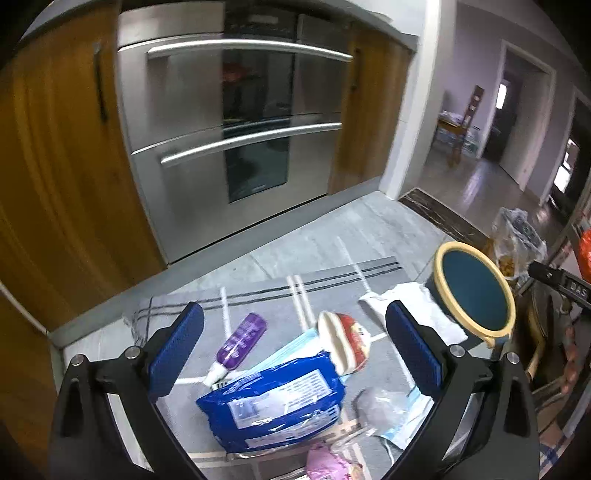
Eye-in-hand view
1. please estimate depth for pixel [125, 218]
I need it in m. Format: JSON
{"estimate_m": 0.386}
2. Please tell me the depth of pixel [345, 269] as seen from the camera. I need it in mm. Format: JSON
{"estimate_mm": 420}
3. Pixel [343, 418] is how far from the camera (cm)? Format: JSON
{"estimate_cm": 23.3}
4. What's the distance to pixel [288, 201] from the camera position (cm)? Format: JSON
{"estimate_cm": 72.3}
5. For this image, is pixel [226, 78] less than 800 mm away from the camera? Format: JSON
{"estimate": true}
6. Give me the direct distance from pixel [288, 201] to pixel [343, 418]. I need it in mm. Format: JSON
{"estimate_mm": 618}
